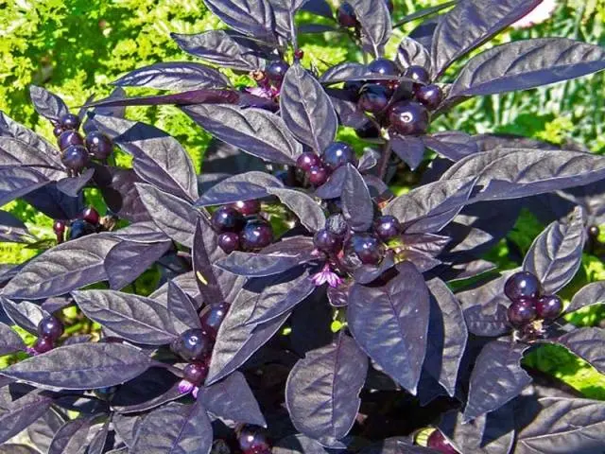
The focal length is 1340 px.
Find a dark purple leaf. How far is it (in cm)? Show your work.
Location: (393, 323)
Edge pixels: (401, 264), (404, 387)
Span in pixels = √((404 − 401)² + (387 − 264)²) = 123 px
Physical span ≈ 4.1 cm
Distance from the camera = focal length × physical span / span in pixels = 1340 × 4.1 / 123 = 44.7 cm
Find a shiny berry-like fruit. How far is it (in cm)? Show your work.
Location: (408, 118)
Edge pixels: (388, 113), (427, 122)
Span in pixels = √((427 − 388)² + (122 − 113)²) = 40 px
Physical span ≈ 1.5 cm
Distance from the camera = focal length × physical span / span in pixels = 1340 × 1.5 / 40 = 50.2 cm
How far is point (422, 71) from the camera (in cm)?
51.7
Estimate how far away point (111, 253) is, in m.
0.514
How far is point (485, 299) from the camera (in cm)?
52.1
